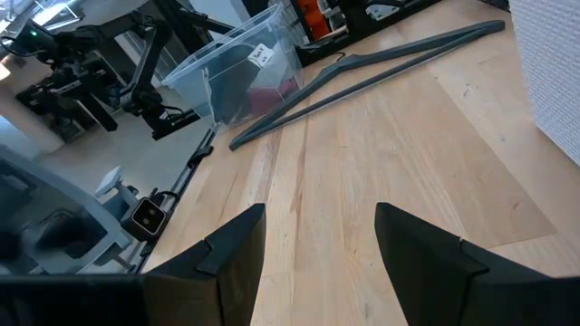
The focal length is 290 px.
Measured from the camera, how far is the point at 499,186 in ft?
0.718

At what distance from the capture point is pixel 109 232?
1327 millimetres

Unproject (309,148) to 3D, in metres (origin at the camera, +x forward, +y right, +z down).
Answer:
(0.405, 0.025, -0.023)

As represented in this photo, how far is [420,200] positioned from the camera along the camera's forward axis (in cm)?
24.5

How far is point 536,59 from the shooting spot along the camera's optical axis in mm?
199

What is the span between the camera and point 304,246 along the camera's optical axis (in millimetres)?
272

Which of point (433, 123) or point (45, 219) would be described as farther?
point (45, 219)

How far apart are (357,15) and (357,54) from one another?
0.107 meters

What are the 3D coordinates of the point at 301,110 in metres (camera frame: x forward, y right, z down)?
(0.498, 0.017, -0.092)

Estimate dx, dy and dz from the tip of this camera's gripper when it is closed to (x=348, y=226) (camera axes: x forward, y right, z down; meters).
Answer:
(0.154, 0.041, 0.037)

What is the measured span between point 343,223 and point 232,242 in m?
0.210

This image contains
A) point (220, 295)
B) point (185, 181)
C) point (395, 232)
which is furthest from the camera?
point (185, 181)

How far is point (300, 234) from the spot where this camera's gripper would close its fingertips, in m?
0.183

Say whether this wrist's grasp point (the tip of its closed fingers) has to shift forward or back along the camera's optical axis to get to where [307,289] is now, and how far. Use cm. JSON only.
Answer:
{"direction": "forward", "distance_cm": 12.5}

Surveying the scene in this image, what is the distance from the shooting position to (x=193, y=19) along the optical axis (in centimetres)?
67.0

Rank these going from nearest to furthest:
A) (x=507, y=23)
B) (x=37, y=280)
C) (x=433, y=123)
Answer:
(x=37, y=280) < (x=433, y=123) < (x=507, y=23)

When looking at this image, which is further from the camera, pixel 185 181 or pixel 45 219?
pixel 45 219

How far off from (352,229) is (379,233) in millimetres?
161

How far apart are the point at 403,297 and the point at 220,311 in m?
0.054

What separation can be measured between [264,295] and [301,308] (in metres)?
0.041

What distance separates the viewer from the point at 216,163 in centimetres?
53.0

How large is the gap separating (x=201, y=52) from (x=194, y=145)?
0.227m

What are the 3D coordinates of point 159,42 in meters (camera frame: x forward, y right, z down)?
(0.723, -0.329, -0.306)

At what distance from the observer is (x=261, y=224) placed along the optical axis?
91mm

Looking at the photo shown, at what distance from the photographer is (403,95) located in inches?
15.27

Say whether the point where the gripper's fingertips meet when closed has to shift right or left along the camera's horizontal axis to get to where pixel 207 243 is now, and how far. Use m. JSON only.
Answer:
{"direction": "left", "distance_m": 0.031}

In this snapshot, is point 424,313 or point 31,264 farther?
point 31,264
